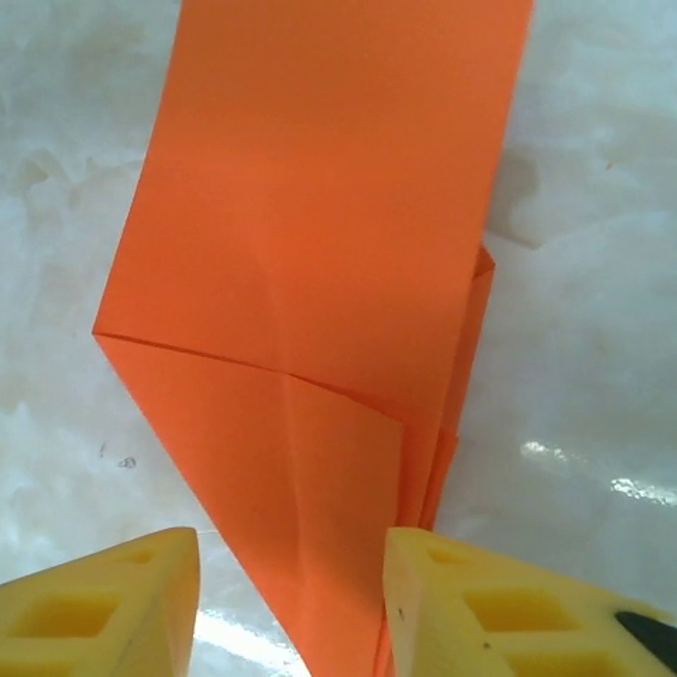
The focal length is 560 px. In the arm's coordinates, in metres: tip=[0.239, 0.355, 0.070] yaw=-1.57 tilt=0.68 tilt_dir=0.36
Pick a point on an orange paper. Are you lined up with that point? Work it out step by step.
Orange paper: at (291, 313)
Spot straight below the gripper: (335, 524)
Gap right in the picture ≈ -0.008 m
Gap up in the picture ≈ 0.049 m
Picture right, in the arm's axes = (cos(yaw), sin(yaw)) = (cos(-1.57), sin(-1.57)) = (0.001, -1.000)
Picture up, in the arm's axes = (-sin(yaw), cos(yaw)) = (1.000, 0.001)
Move = gap right × picture right + gap up × picture up = -0.008 × (0.001, -1.000) + 0.049 × (1.000, 0.001) = (0.049, 0.008) m
Goal = tip + move = (0.239, 0.355) + (0.049, 0.008) = (0.288, 0.363) m
Distance to move = √(0.049² + 0.008²) = 0.050 m
Lined up (within 0.02 m)? 0.050 ≥ 0.02, so no
